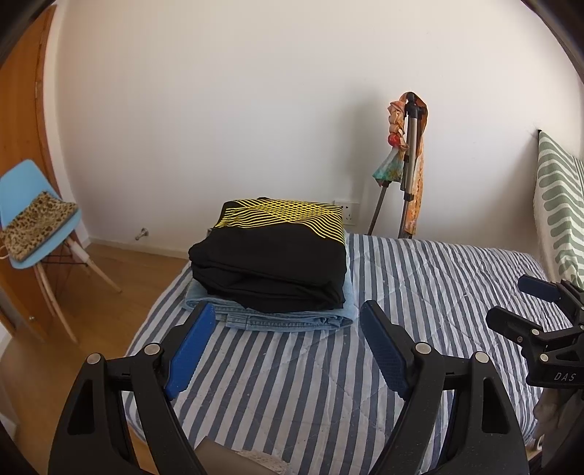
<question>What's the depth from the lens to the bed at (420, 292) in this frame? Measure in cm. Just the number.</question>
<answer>33.8</answer>
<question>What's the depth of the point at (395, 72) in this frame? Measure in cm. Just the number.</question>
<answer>44.2</answer>
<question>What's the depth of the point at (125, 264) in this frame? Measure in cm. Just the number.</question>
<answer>101.1</answer>
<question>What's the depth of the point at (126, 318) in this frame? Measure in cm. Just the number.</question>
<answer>73.8</answer>
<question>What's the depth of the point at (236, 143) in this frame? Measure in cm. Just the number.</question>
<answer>66.7</answer>
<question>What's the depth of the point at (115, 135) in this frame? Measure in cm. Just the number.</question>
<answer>69.1</answer>
